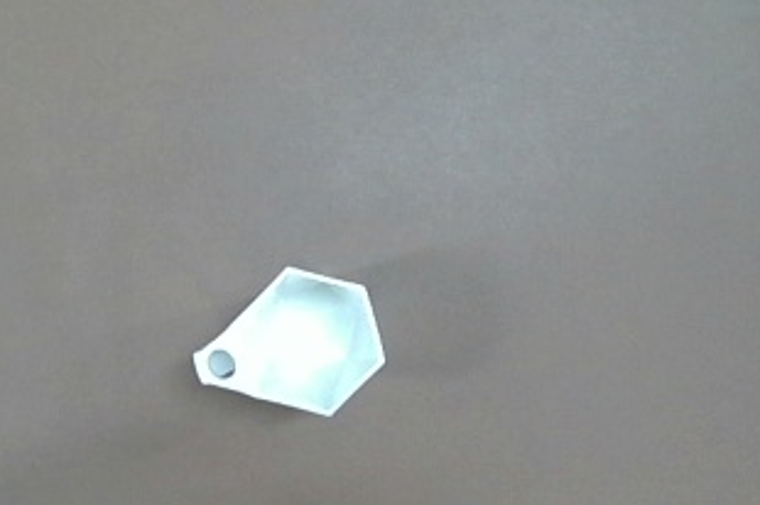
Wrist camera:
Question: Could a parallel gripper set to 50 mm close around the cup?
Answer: no

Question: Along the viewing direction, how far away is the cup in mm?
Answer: 582 mm

